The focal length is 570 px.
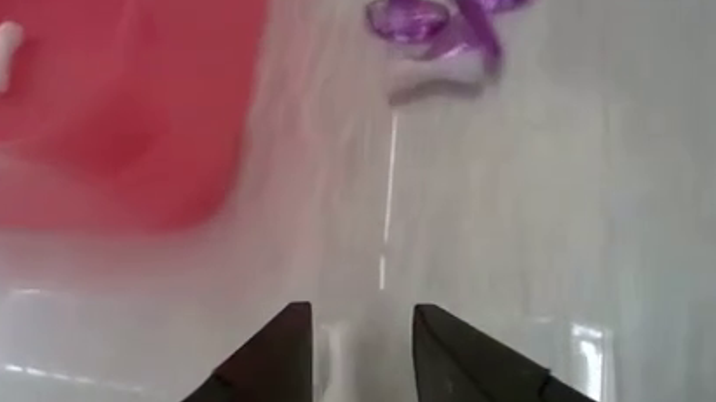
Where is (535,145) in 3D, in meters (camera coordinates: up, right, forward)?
(0.014, 0.044, 0.144)

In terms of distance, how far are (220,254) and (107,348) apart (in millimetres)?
39

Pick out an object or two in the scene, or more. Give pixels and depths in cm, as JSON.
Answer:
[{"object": "white bone", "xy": [335, 380], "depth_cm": 13.1}]

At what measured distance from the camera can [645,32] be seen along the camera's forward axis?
151 mm

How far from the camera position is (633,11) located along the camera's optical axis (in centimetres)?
15.4

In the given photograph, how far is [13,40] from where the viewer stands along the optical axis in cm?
18.1

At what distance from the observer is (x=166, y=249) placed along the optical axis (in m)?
0.151

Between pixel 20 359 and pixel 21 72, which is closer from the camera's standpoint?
pixel 20 359

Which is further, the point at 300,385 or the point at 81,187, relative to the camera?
the point at 81,187

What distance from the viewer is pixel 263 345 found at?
0.270ft

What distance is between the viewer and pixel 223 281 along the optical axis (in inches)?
5.70

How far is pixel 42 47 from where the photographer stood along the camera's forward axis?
184mm

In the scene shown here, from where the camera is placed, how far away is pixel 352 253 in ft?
0.466

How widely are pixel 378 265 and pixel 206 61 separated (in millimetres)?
63

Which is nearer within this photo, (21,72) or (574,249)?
(574,249)

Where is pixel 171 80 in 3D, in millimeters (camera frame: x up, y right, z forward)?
(24, -37, 110)

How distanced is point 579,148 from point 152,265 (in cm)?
11.4
